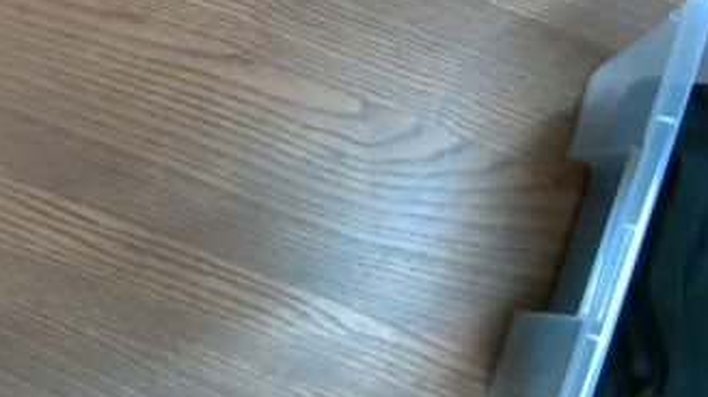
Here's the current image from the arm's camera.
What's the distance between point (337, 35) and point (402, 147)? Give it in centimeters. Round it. About 8 centimeters.
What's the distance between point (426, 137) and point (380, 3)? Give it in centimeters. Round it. About 9 centimeters.
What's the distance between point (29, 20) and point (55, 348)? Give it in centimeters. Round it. About 20 centimeters.
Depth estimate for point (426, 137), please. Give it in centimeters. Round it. About 45 centimeters.
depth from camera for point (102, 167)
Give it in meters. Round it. About 0.42 meters.
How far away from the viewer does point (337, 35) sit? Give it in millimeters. About 442 millimeters.
